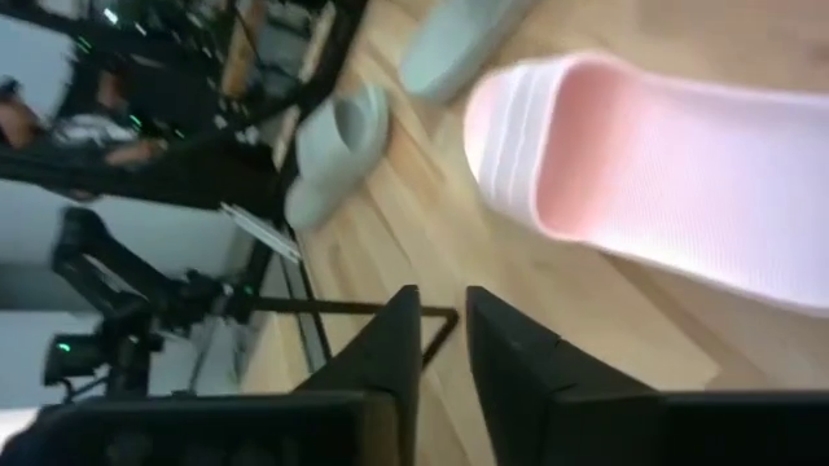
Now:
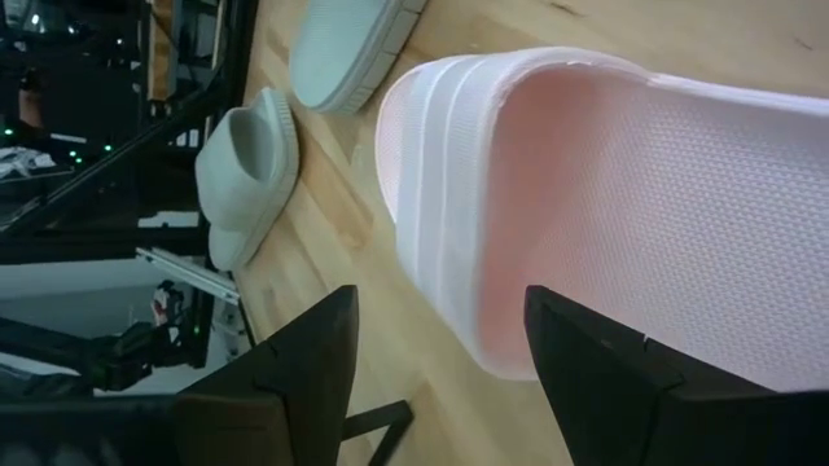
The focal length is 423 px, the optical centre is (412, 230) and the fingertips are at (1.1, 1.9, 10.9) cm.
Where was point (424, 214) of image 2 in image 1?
[503, 155]
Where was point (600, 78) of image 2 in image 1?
[612, 75]
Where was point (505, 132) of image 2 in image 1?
[559, 107]
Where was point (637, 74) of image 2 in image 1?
[635, 72]
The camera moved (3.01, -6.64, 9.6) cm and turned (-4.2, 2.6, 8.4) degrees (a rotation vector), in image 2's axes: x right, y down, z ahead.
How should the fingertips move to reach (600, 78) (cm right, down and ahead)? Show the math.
In image 1: (612, 75)
Lens distortion: small
Corrected for the turn = (612, 75) rotated by (4.2, -2.6, -8.4) degrees = (568, 15)
Disparity in y = 15 − 78 = -63 px
Pixels from centre = 15 − 230 = -215 px
Depth = (focal length × move down − pixels from centre × move ahead) / disparity = (423 × (-6.64) − (-215) × 9.6) / (-63) = (-2808.72 − (-2064)) / (-63) = -744.72 / (-63) = 11.8 cm
Right of the camera = (x − centre x) × depth / focal length = (600 − 412) × 11.8 / 423 = 5.2 cm
Down from the camera = (y − centre y) × depth / focal length = (78 − 230) × 11.8 / 423 = -4.2 cm
From the fingertips = (right, down, depth) − fingertips = (5.2, -4.2, 11.8) − (1.1, 1.9, 10.9) = (4.1, -6.1, 0.9) cm
If I closed now, would that point be between the fingertips? no
